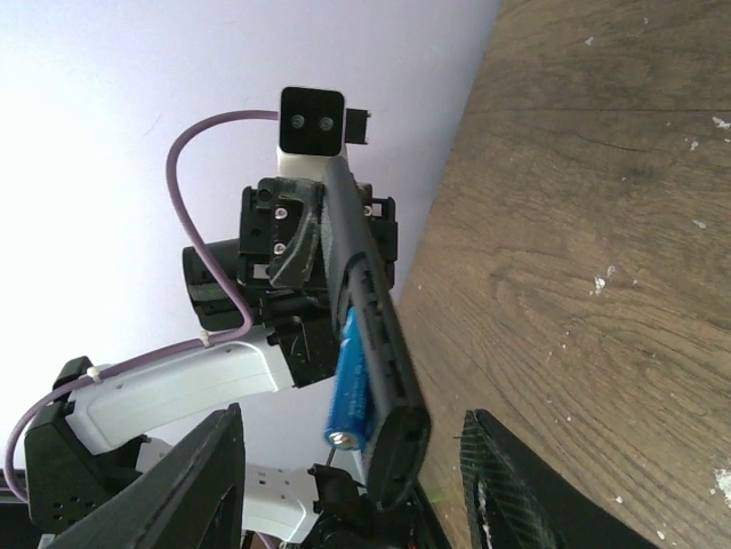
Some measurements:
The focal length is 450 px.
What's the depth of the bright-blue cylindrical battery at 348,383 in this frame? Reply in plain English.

The bright-blue cylindrical battery at 348,383 is at a depth of 9.4 cm.

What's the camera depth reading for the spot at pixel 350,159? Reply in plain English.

The distance from the camera to the spot at pixel 350,159 is 69.7 cm.

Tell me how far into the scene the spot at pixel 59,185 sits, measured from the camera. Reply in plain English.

The depth of the spot at pixel 59,185 is 60.5 cm.

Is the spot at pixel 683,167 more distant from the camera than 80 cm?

No

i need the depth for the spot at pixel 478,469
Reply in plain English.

The camera is separated from the spot at pixel 478,469 by 6.6 cm.

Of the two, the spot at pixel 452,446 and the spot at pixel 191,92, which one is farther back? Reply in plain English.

Given the spot at pixel 452,446 and the spot at pixel 191,92, the farther one from the lens is the spot at pixel 191,92.

